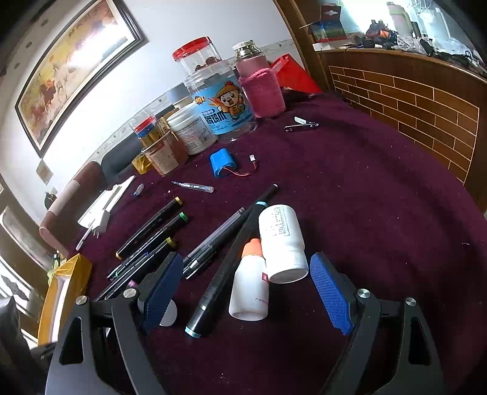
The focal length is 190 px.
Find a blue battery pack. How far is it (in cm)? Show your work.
Pixel: (224, 163)
Edges: (212, 168), (231, 157)
Apparent size = sqrt((231 - 212)**2 + (168 - 157)**2) = 22 px
Actual size ~ 3.5 cm
Distance = focal length * actual size / apparent size = 190 * 3.5 / 22 = 30.2 cm
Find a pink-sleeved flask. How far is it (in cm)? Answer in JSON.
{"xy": [262, 82], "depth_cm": 32.2}
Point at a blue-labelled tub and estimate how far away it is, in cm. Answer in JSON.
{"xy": [225, 103], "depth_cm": 31.4}
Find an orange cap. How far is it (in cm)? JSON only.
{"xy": [252, 249], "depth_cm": 15.4}
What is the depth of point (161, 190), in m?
0.364
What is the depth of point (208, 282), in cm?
16.8
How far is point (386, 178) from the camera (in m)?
0.158
